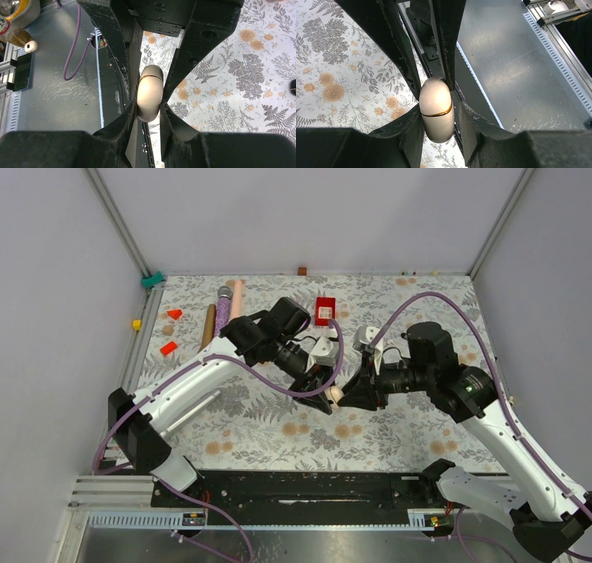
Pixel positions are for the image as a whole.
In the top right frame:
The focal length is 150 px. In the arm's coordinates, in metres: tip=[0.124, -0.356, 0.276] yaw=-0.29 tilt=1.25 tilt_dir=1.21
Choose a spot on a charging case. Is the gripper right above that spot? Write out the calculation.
Charging case: at (436, 108)
Where the gripper would land: (442, 104)
Error right in the image ≈ -0.013 m
Error up in the image ≈ -0.014 m
Image right, in the arm's axes = (cos(yaw), sin(yaw)) = (cos(-0.29), sin(-0.29)) = (0.958, -0.286)
Image up, in the arm's axes = (-sin(yaw), cos(yaw)) = (0.286, 0.958)
Move = error right * image right + error up * image up = -0.013 * (0.958, -0.286) + (-0.014) * (0.286, 0.958) = (-0.016, -0.010) m
Goal = tip + move = (0.124, -0.356) + (-0.016, -0.010) = (0.108, -0.366) m
Distance to move = sqrt((-0.016)^2 + (-0.010)^2) = 0.019 m
Lined up (within 0.02 m)? 0.019 < 0.02, so yes
